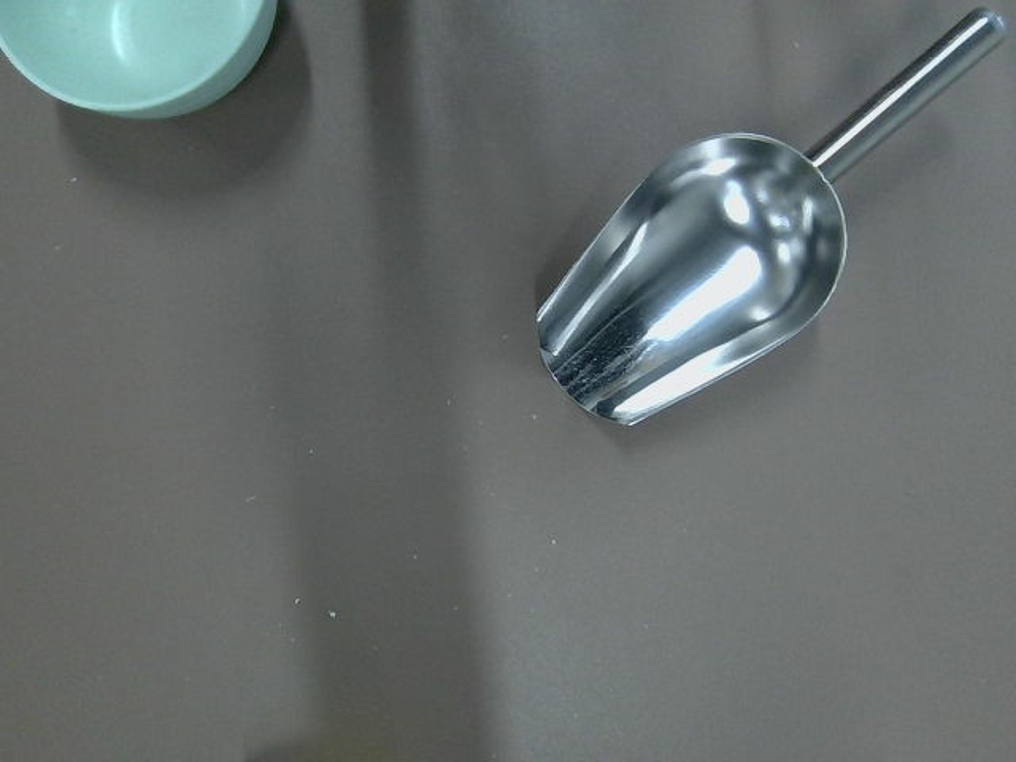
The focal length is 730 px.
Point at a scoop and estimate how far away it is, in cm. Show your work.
Position in the image: (700, 288)
Edges: (576, 401), (929, 48)
Size in the image = sqrt((929 - 576)^2 + (401 - 48)^2) = 499 px
Real size ≈ 21.8 cm
Distance from the camera = focal length * real size / size in the image = 730 * 21.8 / 499 = 31.9 cm
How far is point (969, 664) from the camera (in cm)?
35.8
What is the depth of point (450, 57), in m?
0.373
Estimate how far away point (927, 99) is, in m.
0.315
